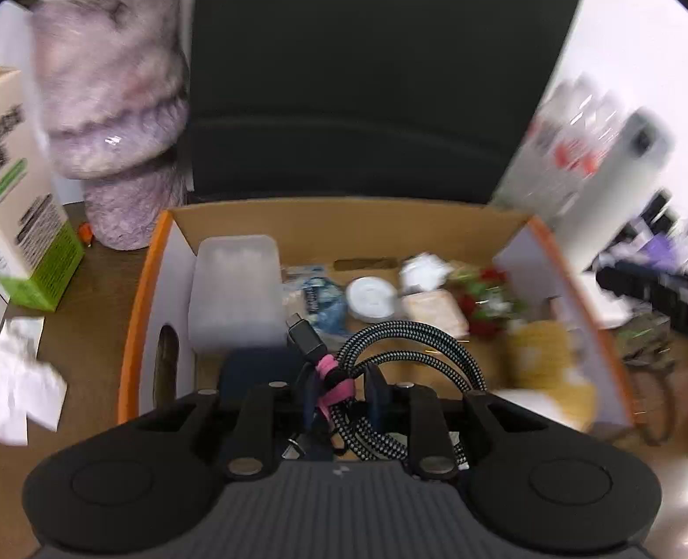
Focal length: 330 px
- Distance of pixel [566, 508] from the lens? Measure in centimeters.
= 3.7
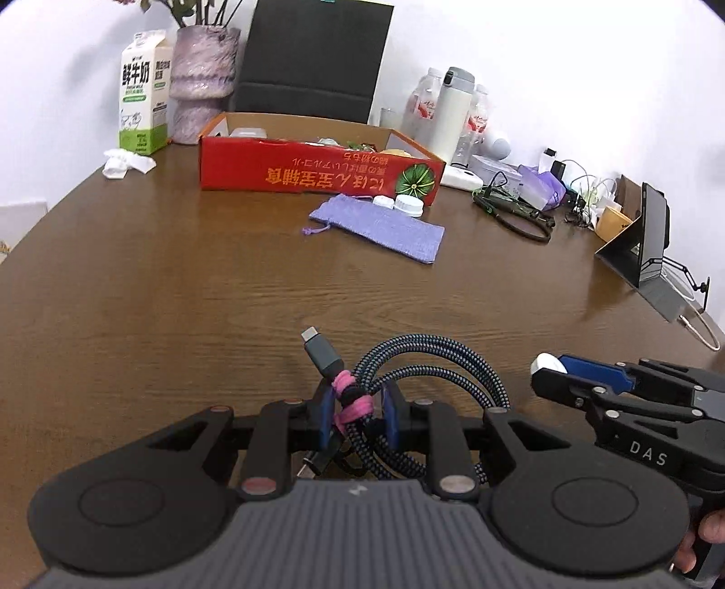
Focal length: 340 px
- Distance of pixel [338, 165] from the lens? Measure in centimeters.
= 39.8
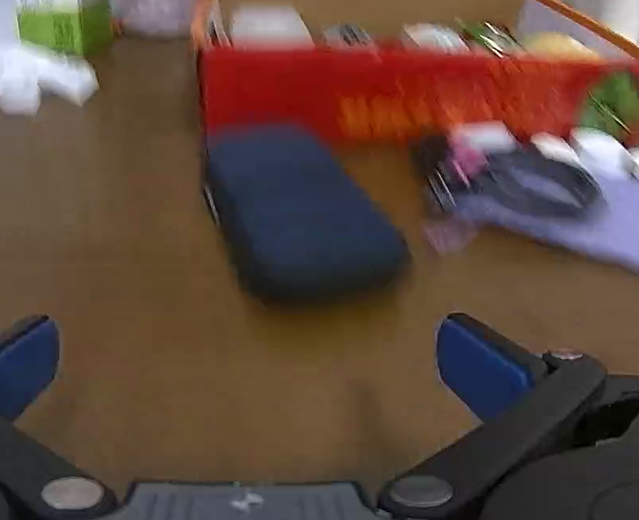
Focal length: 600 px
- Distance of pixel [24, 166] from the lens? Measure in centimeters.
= 33.6
